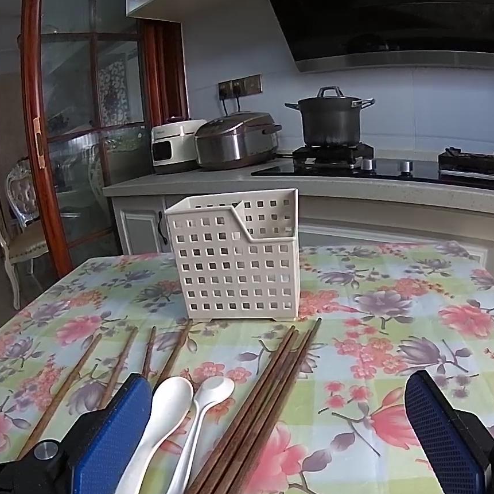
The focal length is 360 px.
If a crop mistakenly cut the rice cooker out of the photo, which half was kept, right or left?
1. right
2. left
1. right
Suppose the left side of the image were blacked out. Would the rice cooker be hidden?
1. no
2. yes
2. yes
